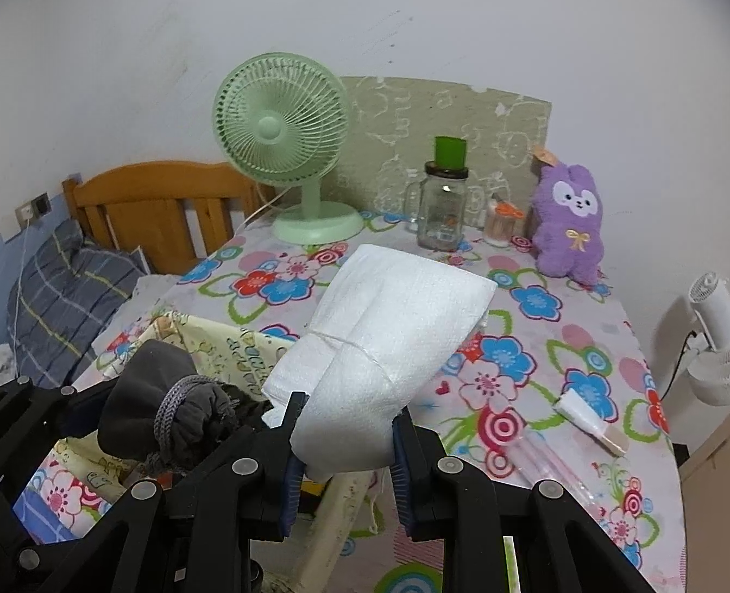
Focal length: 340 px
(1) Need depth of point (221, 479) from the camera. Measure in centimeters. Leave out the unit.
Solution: 6.7
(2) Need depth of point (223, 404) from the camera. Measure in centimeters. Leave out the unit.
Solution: 12.1
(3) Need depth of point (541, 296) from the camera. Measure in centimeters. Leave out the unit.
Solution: 45.1
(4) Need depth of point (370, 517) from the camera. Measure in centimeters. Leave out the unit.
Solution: 21.1
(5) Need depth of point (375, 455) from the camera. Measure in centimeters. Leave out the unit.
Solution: 8.8
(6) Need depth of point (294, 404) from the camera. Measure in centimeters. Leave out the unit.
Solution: 10.4
